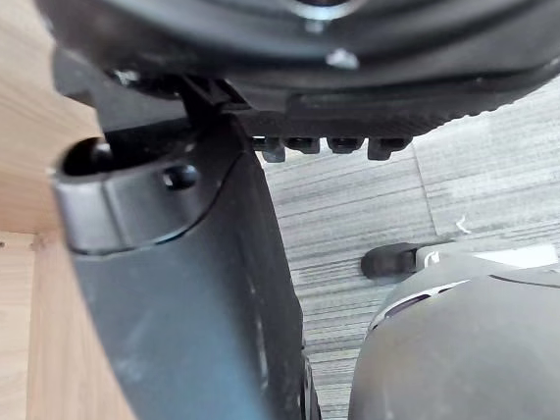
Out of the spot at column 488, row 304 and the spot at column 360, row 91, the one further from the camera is the spot at column 488, row 304.
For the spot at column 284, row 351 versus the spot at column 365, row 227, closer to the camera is the spot at column 284, row 351.
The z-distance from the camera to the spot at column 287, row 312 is 7.2 cm.
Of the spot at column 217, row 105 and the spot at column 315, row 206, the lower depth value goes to the spot at column 217, row 105.
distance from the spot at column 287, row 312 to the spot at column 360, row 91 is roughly 5.2 cm
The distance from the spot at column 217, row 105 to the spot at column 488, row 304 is 13.6 cm.
